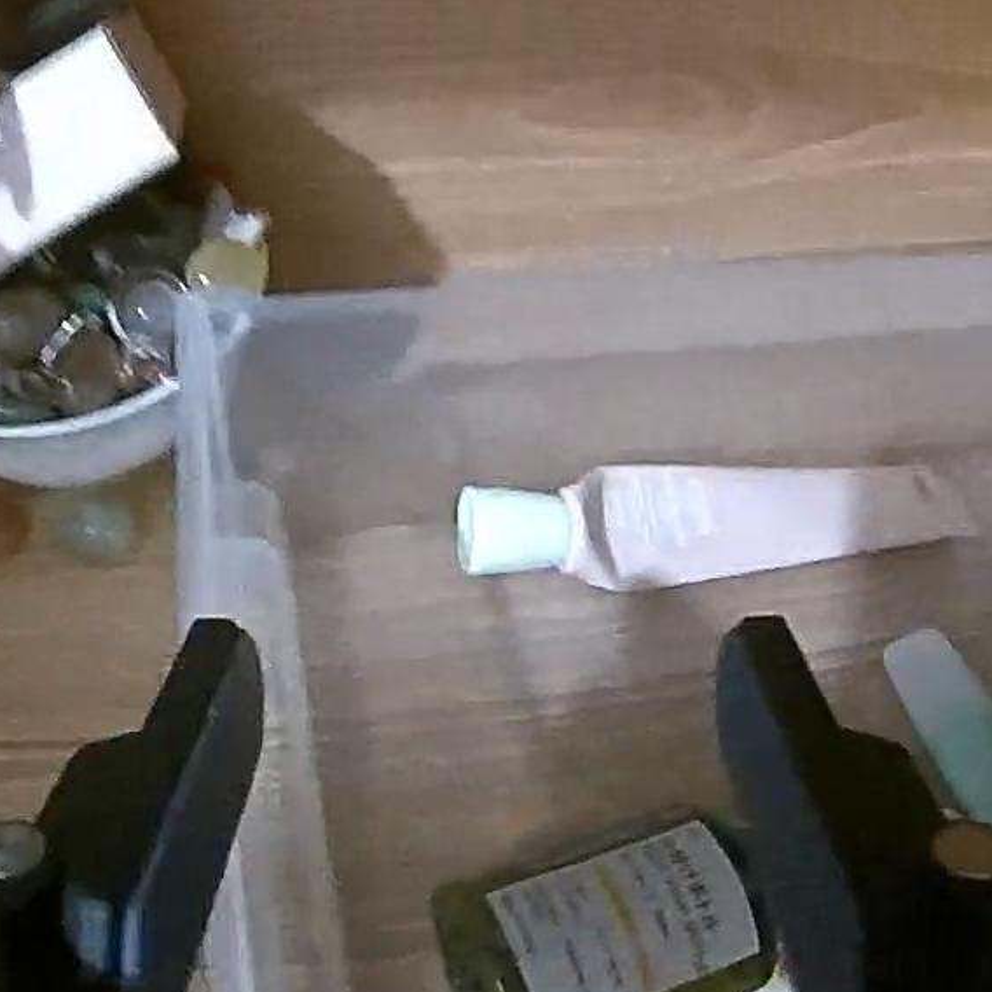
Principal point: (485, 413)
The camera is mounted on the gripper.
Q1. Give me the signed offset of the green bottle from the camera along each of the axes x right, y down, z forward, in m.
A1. (0.021, 0.095, 0.161)

